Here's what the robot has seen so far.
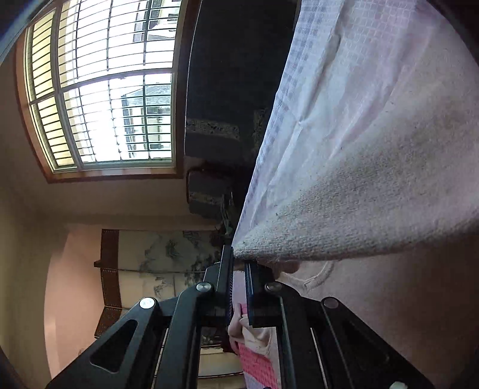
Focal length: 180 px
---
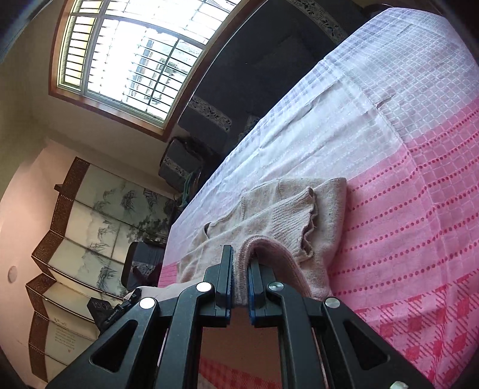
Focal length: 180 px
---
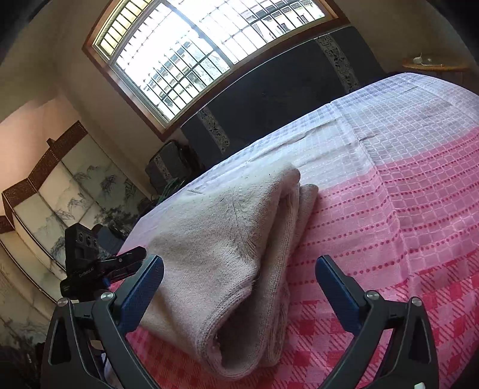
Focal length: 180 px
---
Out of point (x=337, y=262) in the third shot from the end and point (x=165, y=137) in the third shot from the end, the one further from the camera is point (x=165, y=137) in the third shot from the end.
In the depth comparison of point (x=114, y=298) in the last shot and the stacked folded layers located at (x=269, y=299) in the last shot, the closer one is point (x=114, y=298) in the last shot.
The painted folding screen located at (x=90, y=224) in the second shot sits 64.2 inches from the camera.
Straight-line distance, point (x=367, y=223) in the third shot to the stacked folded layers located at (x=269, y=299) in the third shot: 4.4 inches.
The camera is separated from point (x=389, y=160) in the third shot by 6.3 inches.
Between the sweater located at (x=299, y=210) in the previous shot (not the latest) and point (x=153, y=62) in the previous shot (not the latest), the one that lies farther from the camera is point (x=153, y=62) in the previous shot (not the latest).
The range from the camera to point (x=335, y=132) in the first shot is 6.8 inches.
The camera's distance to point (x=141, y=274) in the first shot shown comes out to 71.2 inches.
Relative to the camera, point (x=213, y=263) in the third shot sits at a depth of 6.3 inches.
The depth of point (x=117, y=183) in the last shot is 73.2 inches.
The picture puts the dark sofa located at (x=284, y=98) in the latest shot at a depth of 39.2 inches.
